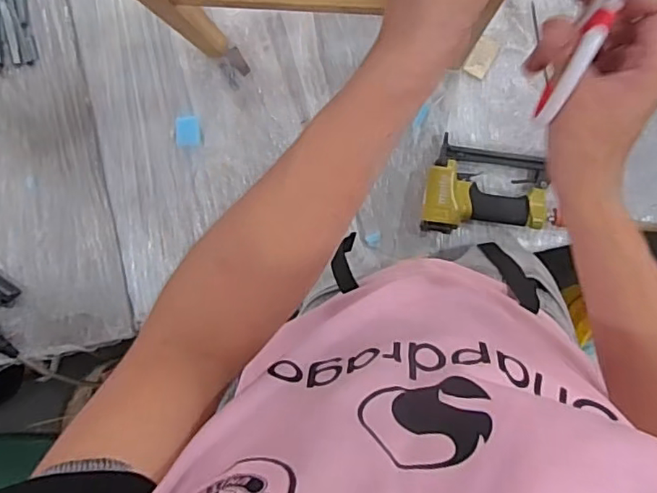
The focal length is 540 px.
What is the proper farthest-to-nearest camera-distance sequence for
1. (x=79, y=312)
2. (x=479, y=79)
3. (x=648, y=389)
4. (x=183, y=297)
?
(x=79, y=312)
(x=479, y=79)
(x=648, y=389)
(x=183, y=297)

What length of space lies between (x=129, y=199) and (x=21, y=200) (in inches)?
6.76

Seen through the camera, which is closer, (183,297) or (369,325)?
(183,297)

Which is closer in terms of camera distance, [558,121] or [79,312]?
[558,121]

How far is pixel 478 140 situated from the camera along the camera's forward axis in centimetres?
78.9

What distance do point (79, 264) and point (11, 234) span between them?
0.399 feet

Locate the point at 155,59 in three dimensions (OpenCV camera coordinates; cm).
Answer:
(-26.7, -29.2, 80.8)

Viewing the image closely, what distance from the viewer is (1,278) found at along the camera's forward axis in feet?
2.818

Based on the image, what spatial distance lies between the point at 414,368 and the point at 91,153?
2.247 ft

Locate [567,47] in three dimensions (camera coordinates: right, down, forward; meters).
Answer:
(0.138, -0.115, 0.299)

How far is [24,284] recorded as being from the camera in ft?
2.839

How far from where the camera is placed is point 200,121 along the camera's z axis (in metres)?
0.803

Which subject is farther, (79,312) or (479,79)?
(79,312)

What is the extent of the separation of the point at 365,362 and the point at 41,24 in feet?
2.601

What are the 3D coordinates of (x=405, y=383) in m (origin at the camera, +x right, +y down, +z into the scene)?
(0.045, 0.077, 0.333)

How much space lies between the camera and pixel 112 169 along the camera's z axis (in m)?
0.837

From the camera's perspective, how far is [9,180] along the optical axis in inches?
33.13

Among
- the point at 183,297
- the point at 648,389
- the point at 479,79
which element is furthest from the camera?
the point at 479,79

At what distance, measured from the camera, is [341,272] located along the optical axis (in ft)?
1.835

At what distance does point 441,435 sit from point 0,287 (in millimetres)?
799

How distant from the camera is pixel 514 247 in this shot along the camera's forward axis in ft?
2.579

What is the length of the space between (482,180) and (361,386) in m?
0.537

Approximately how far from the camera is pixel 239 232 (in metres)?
0.319
